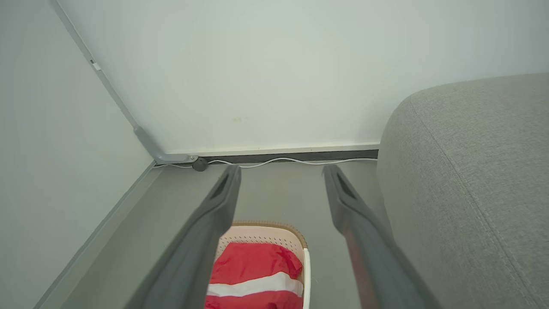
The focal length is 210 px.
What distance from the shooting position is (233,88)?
0.623m

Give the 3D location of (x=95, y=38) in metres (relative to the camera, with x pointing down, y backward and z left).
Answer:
(-0.329, -0.587, 0.514)

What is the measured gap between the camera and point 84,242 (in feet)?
1.888

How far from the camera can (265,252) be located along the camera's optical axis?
1.446ft

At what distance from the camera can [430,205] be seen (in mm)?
262

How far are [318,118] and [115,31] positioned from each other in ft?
2.027

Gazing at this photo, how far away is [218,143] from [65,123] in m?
0.423

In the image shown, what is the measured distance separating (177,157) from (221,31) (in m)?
0.496

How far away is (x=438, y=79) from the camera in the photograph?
509mm

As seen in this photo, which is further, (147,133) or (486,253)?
(147,133)

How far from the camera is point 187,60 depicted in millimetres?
591

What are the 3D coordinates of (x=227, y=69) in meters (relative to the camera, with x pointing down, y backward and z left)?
(-0.232, -0.588, 0.130)

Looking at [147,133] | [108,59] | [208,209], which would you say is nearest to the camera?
[208,209]

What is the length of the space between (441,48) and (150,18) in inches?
27.74

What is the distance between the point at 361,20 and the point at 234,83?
35.1cm

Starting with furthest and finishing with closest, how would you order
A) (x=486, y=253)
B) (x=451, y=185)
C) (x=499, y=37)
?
1. (x=499, y=37)
2. (x=451, y=185)
3. (x=486, y=253)

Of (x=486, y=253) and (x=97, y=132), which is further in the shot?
(x=97, y=132)

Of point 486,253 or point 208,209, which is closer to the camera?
point 208,209

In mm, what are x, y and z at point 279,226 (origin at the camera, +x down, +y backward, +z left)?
(146, -422, -9)

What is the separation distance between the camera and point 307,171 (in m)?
0.701

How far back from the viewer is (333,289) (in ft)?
1.403

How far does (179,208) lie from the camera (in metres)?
0.692

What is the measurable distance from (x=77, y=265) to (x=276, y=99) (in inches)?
28.32
